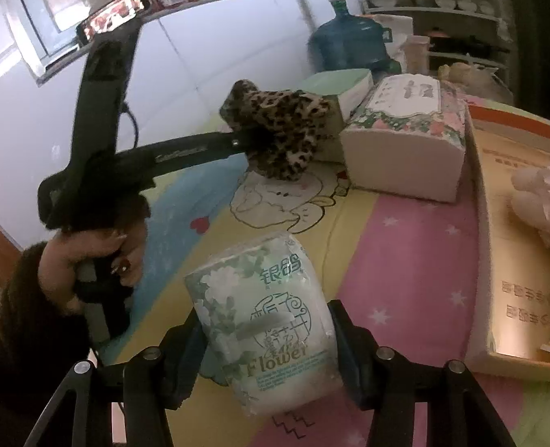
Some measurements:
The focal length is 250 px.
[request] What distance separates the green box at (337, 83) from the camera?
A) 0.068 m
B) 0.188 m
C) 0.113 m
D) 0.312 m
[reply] B
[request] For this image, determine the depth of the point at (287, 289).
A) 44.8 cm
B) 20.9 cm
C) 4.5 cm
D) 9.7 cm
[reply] D
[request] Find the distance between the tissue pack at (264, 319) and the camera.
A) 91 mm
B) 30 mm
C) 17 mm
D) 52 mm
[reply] A
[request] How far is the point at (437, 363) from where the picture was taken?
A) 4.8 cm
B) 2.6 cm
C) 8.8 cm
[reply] C
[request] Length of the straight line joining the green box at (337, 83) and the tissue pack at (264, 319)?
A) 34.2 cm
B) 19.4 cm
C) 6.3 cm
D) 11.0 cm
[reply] B
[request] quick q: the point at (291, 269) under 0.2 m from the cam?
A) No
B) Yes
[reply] B
